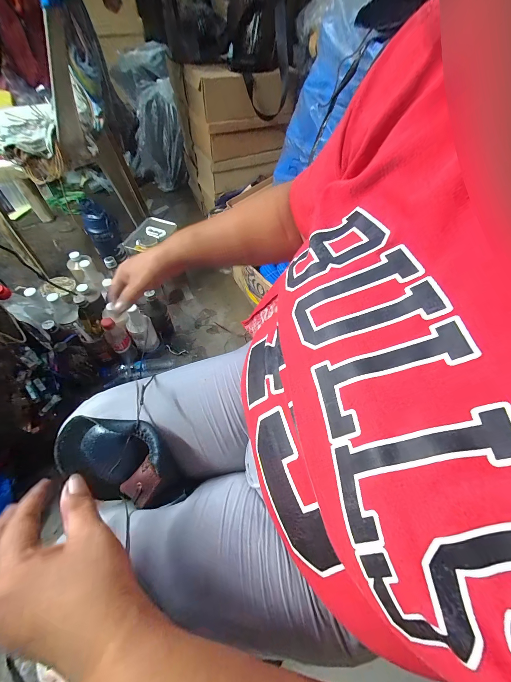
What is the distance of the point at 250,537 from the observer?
0.257m

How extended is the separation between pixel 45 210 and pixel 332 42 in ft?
3.895

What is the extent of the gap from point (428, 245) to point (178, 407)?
284 millimetres

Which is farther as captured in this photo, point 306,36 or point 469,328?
point 306,36

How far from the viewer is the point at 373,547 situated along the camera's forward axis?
12.5 centimetres

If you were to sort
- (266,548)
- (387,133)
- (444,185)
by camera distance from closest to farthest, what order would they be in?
(444,185), (387,133), (266,548)

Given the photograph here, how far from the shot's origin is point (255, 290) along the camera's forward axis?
2.791 feet

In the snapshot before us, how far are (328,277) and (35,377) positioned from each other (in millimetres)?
829

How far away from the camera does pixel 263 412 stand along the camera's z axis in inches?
9.09

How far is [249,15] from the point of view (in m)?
0.762

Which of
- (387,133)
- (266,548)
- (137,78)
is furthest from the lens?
(137,78)

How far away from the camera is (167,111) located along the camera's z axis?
3.798ft

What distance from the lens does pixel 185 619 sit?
22.8cm

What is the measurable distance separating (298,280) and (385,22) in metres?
0.576

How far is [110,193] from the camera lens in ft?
4.089

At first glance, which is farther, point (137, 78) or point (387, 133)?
point (137, 78)

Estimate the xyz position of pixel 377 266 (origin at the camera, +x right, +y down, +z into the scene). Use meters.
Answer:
(0.076, -0.047, 0.167)

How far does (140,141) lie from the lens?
1.196m

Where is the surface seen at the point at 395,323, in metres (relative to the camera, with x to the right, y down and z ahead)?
(0.080, -0.010, 0.153)

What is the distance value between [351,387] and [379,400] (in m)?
0.016

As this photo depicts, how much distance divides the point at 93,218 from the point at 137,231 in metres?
0.118

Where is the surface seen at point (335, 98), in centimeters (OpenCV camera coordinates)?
(15.2, -46.0, 50.9)

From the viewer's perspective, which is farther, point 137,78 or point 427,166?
point 137,78
